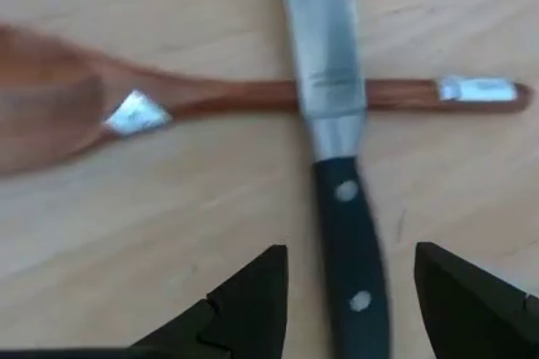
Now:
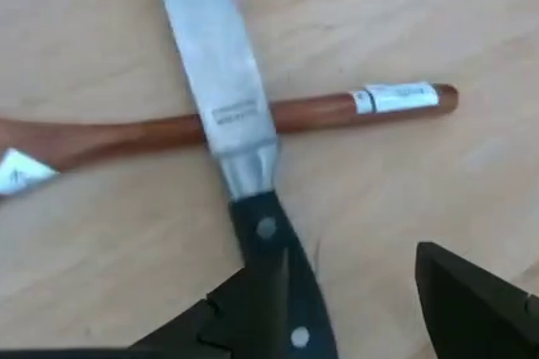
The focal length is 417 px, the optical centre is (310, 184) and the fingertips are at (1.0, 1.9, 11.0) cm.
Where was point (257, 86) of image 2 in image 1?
[354, 58]
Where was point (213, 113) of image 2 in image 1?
[310, 76]
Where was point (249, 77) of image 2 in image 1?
[347, 49]
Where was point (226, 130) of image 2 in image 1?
[322, 94]
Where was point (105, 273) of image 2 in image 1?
[205, 218]
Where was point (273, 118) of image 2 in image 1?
[362, 92]
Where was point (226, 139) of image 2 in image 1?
[322, 102]
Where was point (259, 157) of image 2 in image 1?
[344, 123]
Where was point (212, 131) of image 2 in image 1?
[310, 93]
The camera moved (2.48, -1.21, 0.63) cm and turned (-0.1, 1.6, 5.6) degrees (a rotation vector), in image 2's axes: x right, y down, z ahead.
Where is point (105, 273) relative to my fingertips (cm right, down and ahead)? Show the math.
Same point in image 1: (205, 218)
Lens distortion: small
Corrected for the turn = (205, 218) rotated by (0.1, -1.6, -5.6) degrees = (196, 228)
Parallax in x = 196 − 105 = 91 px
Pixels from centre = 196 − 310 = -114 px
Depth = (focal length × move right − pixels from centre × move ahead) ÷ parallax = (417 × 2.48 − (-114) × 0.63) ÷ 91 = (1034.16 − (-71.82)) ÷ 91 = 1105.98 ÷ 91 = 12.2 cm
Right of the camera = (x − centre x) × depth ÷ focal length = (105 − 310) × 12.2 ÷ 417 = -6.0 cm
Down from the camera = (y − centre y) × depth ÷ focal length = (273 − 184) × 12.2 ÷ 417 = 2.6 cm
Offset = (right, down, depth) − fingertips = (-6.0, 2.6, 12.2) − (1.0, 1.9, 11.0) = (-7.0, 0.7, 1.2) cm
Between the fingers? no
